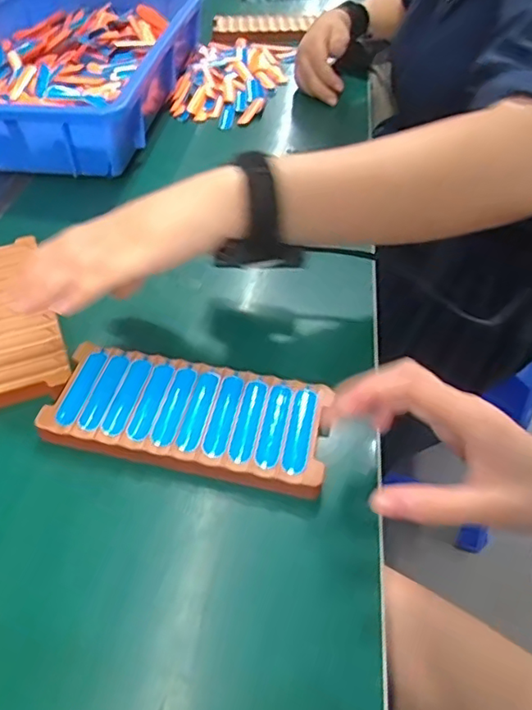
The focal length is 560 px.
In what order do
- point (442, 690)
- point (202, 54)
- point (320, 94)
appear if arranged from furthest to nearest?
point (202, 54) > point (320, 94) > point (442, 690)

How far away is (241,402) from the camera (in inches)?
14.06

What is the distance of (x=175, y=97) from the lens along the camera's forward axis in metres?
0.68

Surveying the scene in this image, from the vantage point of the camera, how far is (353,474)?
34.2 cm

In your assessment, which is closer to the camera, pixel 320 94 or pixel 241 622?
pixel 241 622

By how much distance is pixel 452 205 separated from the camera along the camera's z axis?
37.9cm

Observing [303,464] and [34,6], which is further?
[34,6]

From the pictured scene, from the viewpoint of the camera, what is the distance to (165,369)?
0.37 m

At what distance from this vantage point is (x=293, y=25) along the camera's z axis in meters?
0.89

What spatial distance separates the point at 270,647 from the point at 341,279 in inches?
15.83

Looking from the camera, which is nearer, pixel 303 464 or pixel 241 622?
pixel 241 622

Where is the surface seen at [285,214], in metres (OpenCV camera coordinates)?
(0.012, -0.091, 0.366)

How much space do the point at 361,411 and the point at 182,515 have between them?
11.7cm

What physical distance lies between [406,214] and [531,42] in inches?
5.69

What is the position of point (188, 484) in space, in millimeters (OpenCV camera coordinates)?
(-47, 76, 332)

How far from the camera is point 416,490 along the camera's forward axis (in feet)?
0.91

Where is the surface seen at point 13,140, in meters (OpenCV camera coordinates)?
(-0.250, -0.212, 0.532)

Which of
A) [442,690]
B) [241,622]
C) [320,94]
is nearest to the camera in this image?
[241,622]

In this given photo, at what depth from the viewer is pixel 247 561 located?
301mm

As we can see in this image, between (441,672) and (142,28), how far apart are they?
32.67 inches

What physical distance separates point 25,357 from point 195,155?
35.4 centimetres

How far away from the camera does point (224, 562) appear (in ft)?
0.98

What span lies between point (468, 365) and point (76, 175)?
0.53 meters
